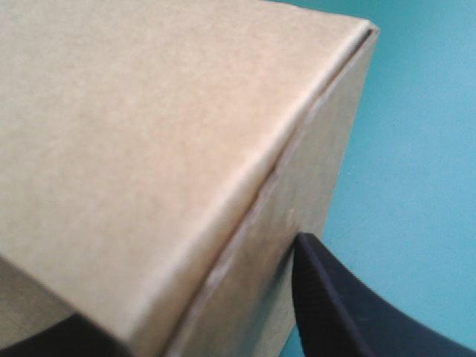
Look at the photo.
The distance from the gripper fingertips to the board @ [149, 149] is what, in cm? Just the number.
6.5
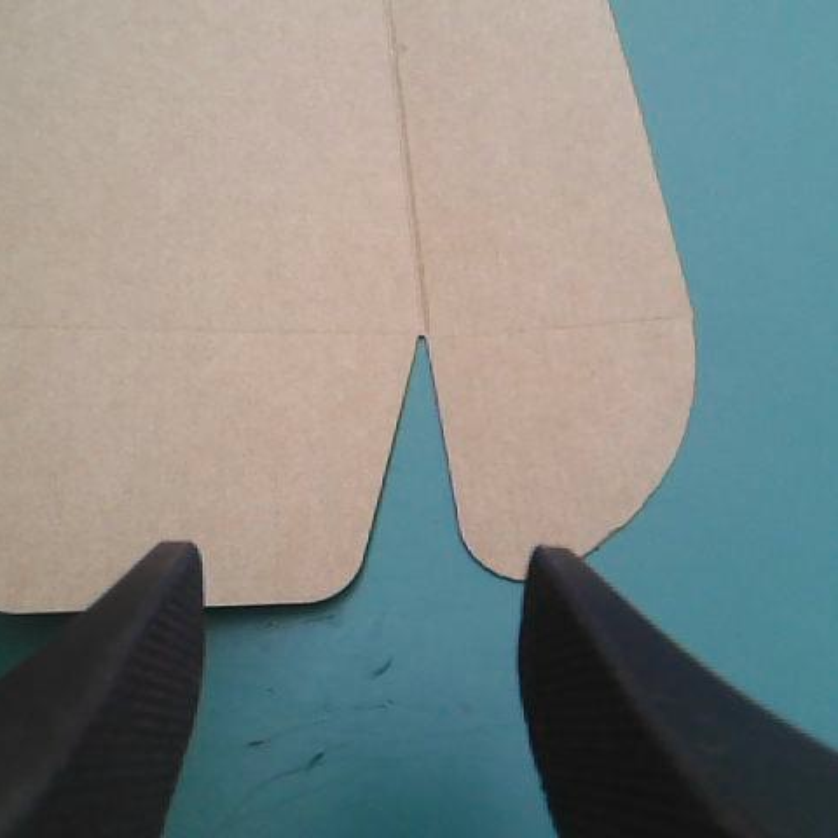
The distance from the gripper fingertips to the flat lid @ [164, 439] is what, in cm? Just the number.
18.3
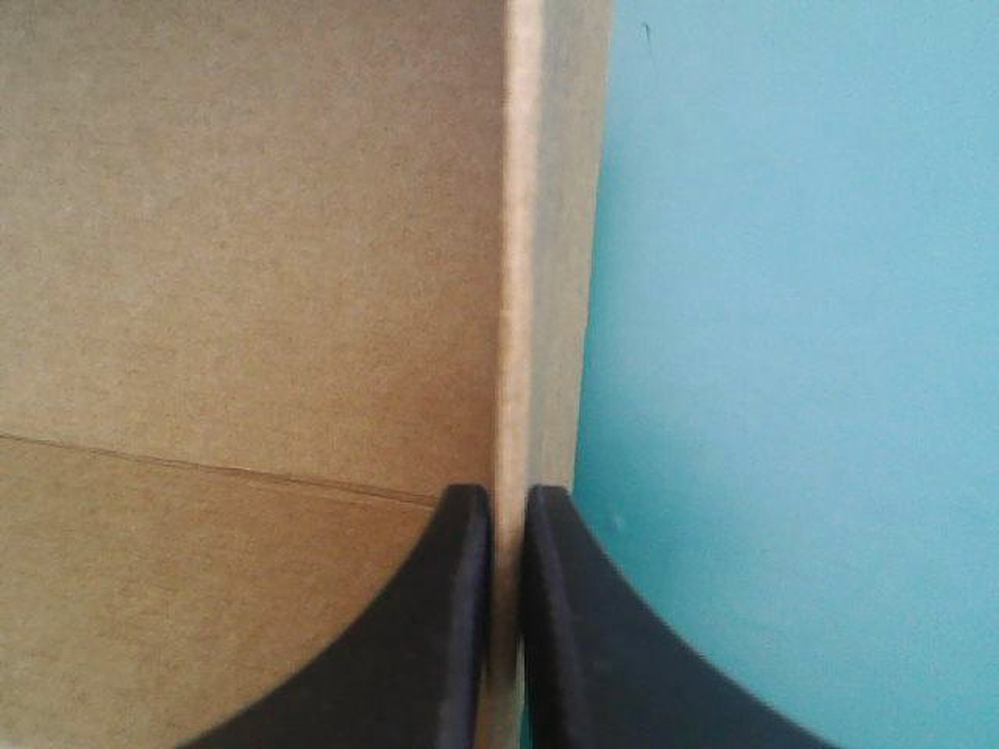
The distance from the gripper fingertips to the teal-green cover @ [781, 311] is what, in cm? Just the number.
16.1
